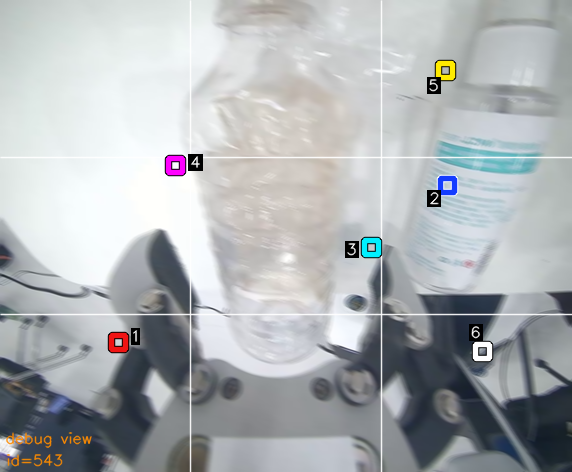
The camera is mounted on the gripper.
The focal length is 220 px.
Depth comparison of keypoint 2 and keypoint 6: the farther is keypoint 6.
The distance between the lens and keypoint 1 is sixty-two inches.
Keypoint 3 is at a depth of six inches.
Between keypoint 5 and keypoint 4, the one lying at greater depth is keypoint 4.
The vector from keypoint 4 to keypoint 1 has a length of eighty inches.
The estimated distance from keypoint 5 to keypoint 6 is thirty-five inches.
